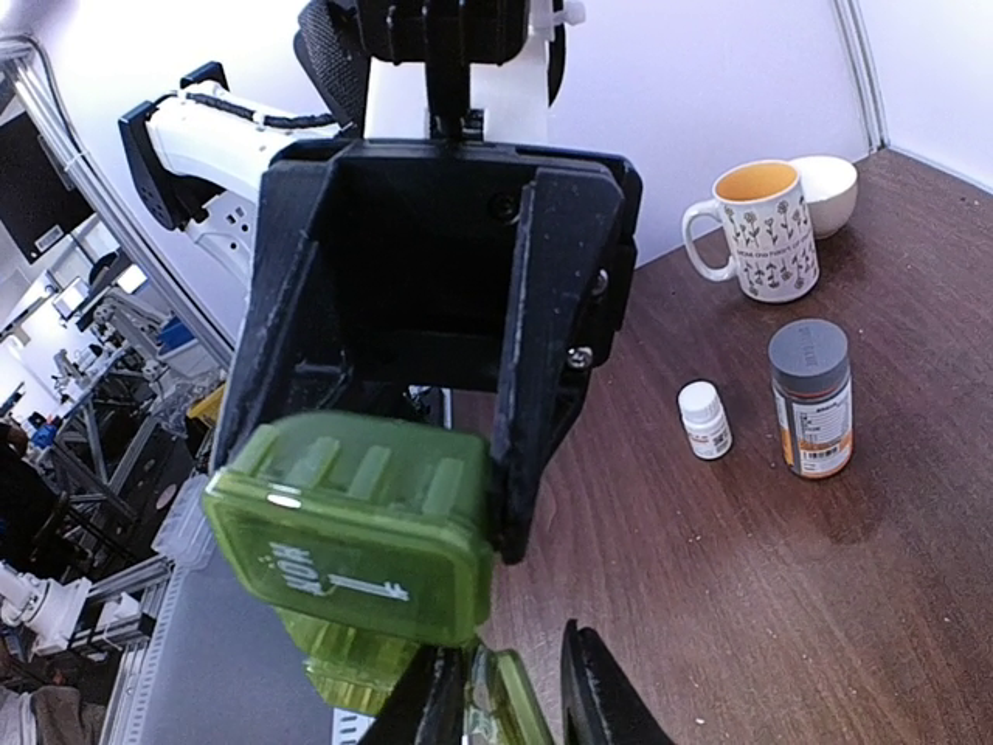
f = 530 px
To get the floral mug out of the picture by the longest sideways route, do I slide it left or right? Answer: left
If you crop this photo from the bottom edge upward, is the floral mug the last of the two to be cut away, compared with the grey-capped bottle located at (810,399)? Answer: yes
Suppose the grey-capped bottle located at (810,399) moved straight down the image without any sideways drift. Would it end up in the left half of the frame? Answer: no
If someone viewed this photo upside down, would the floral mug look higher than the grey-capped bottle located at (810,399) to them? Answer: no
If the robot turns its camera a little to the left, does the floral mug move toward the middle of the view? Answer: no
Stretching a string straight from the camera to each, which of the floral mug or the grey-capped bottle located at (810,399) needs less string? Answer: the grey-capped bottle
